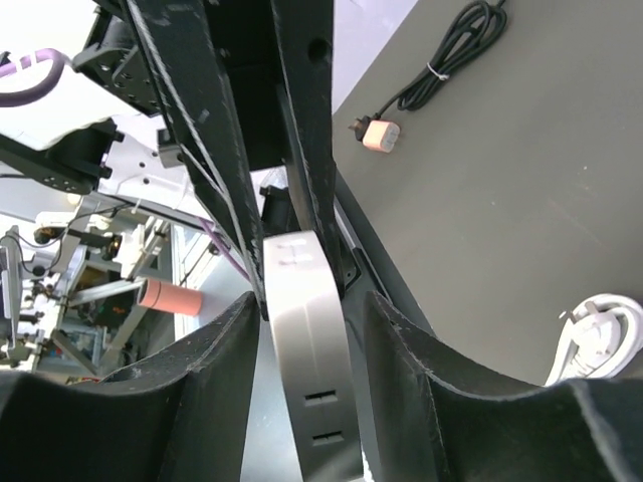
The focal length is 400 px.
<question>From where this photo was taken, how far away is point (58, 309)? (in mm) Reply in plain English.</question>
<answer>Seen from the camera, point (58, 309) lies at a depth of 2754 mm.</answer>
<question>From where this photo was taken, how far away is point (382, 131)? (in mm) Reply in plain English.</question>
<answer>Seen from the camera, point (382, 131) lies at a depth of 585 mm.</answer>
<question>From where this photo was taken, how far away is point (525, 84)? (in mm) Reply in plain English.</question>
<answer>Seen from the camera, point (525, 84) lies at a depth of 450 mm.</answer>
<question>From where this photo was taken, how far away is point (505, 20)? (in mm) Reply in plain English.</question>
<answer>Seen from the camera, point (505, 20) lies at a depth of 491 mm.</answer>
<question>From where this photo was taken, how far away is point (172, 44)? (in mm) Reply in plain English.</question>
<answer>Seen from the camera, point (172, 44) lies at a depth of 114 mm.</answer>
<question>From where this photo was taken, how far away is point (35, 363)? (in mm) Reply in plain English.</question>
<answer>Seen from the camera, point (35, 363) lies at a depth of 2810 mm.</answer>
